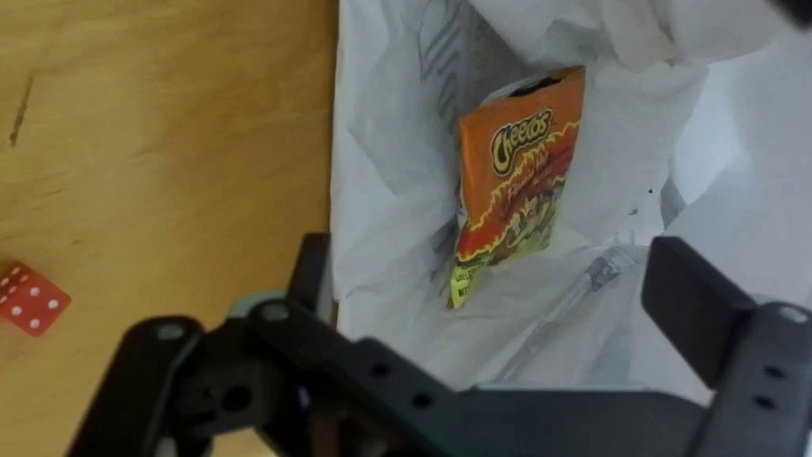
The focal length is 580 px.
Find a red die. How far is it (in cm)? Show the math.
Location: (28, 297)
Edges: (1, 279), (54, 321)
Apparent size = √((54 − 1)² + (321 − 279)²) = 68 px
True size ≈ 2.0 cm
Distance = focal length × true size / apparent size = 580 × 2.0 / 68 = 17.1 cm
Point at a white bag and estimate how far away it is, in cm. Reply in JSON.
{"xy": [382, 165], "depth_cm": 28.9}
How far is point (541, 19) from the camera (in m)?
0.30
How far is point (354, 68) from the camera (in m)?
0.27
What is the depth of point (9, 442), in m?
0.19
